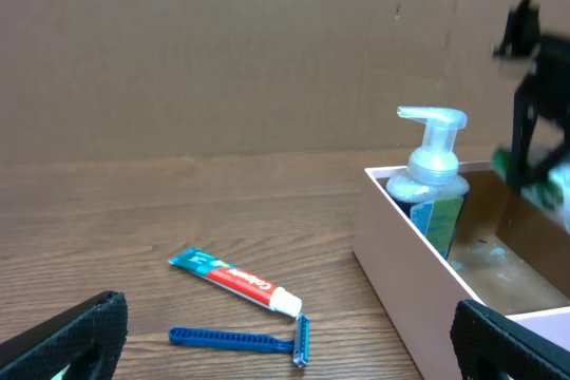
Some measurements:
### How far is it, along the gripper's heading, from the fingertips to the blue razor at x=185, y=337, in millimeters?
123 millimeters.

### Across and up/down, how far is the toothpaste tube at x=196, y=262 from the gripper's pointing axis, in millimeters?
Left: 92 millimeters, then down: 146 millimeters.

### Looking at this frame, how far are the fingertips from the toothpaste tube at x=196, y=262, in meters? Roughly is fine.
0.27 meters.

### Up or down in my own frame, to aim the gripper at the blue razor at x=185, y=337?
Down.

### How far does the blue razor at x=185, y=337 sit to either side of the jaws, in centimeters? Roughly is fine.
Left: 8 centimeters.

